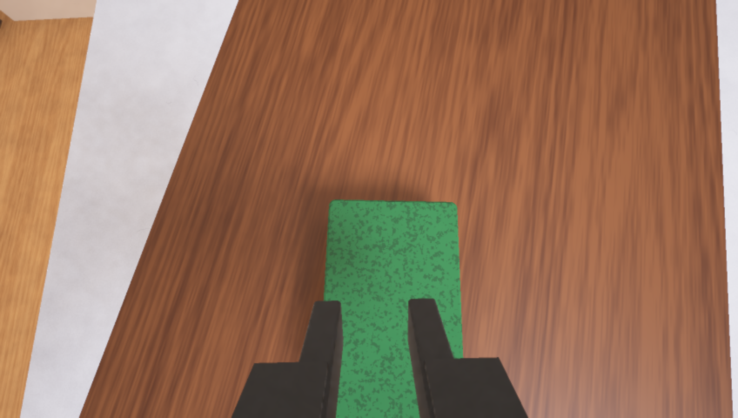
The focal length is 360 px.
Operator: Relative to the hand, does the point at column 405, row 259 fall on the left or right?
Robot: Right
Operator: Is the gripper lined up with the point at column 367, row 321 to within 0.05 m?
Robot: Yes
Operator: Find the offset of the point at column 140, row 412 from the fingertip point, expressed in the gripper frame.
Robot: Left by 0.126 m, down by 0.087 m and forward by 0.041 m
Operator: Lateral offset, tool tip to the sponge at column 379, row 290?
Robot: Right by 0.003 m
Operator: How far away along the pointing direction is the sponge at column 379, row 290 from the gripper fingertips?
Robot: Roughly 0.046 m
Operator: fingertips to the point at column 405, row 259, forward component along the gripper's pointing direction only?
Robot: Roughly 0.054 m
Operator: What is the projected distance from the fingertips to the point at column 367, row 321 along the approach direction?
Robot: Roughly 0.038 m
